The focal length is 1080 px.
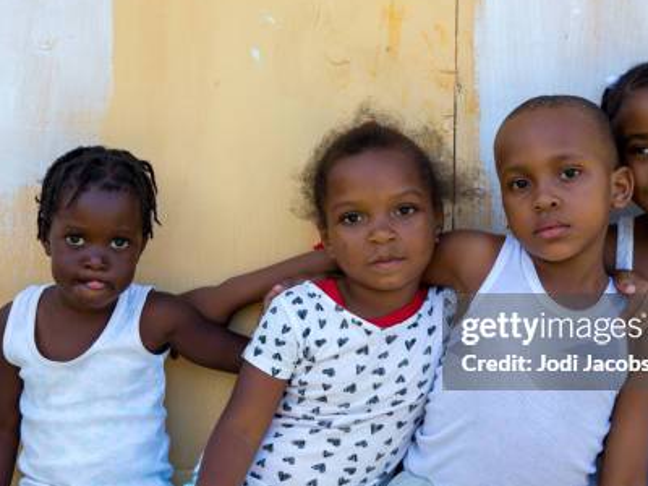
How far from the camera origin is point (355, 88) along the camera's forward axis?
8.95 feet

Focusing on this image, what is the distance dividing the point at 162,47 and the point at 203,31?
0.36ft

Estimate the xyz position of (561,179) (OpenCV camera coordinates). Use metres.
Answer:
(0.51, -0.14, 2.32)

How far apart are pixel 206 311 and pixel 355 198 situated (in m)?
0.60

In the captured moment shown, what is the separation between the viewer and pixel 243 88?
108 inches

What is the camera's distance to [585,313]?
2395mm

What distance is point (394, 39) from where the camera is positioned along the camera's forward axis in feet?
8.90

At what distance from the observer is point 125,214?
252 cm

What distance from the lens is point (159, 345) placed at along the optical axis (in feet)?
8.66

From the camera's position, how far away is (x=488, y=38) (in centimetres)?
270

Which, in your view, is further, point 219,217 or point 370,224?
point 219,217

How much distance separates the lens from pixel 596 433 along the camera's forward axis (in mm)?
2349

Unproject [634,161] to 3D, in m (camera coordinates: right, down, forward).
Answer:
(0.71, -0.19, 2.47)

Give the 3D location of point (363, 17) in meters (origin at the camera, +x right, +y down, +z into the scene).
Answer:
(0.10, -0.57, 2.71)

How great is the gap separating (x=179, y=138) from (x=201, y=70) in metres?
0.18

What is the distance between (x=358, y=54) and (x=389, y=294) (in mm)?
668

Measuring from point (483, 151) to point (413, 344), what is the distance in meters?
0.59

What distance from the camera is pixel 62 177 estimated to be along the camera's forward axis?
256cm

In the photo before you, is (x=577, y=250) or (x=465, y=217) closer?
(x=577, y=250)

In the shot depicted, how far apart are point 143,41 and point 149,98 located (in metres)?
0.14
